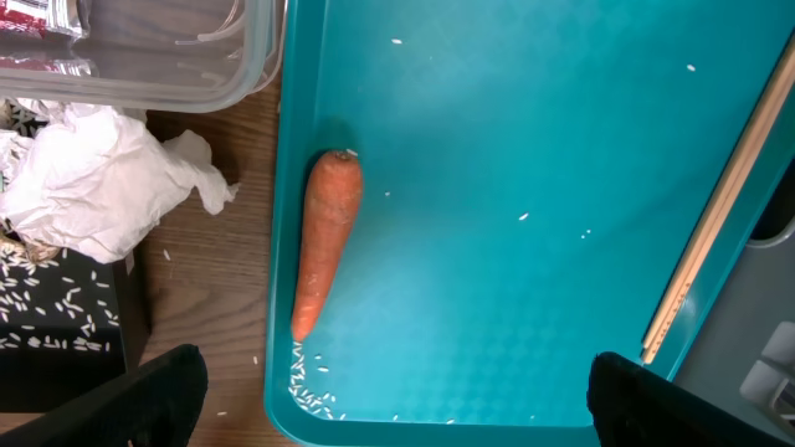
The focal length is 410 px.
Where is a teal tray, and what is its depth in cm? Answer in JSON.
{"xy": [539, 118], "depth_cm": 23.1}
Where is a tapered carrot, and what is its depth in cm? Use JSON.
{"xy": [336, 186], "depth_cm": 20.7}
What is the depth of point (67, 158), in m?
0.158
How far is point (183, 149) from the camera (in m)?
0.196
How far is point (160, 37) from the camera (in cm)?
19.7
